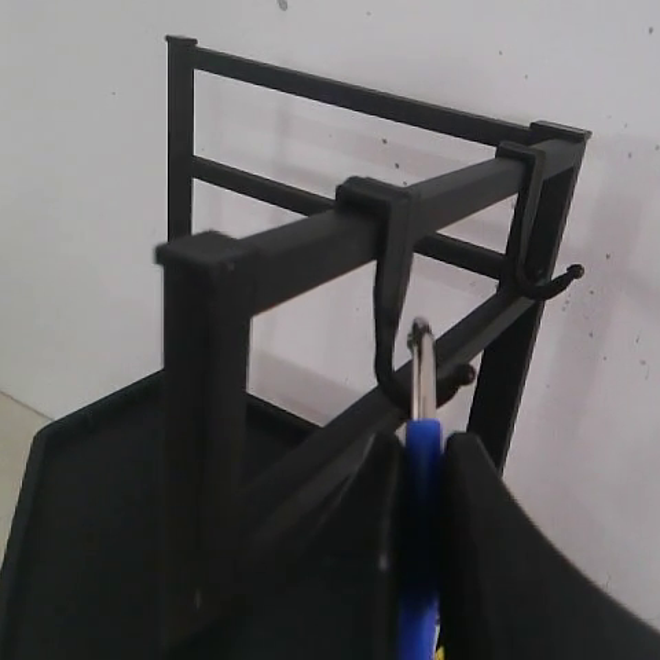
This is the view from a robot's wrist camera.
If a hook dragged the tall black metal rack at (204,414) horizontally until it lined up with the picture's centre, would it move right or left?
right
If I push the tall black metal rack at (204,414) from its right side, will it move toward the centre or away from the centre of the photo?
away from the centre
